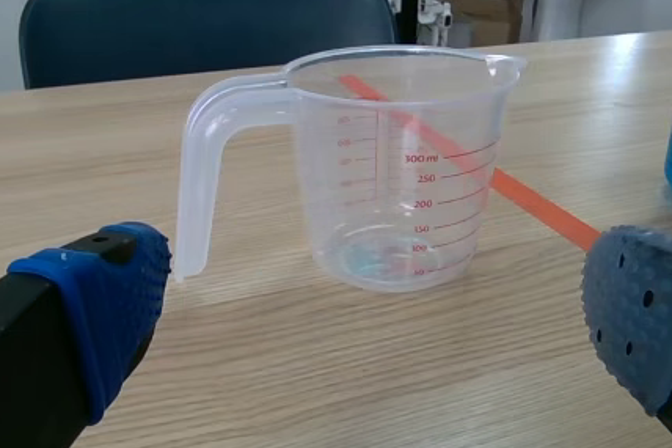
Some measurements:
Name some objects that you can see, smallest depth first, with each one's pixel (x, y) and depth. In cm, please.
1. clear plastic measuring cup: [396, 145]; 21.4 cm
2. orange stick: [562, 222]; 32.2 cm

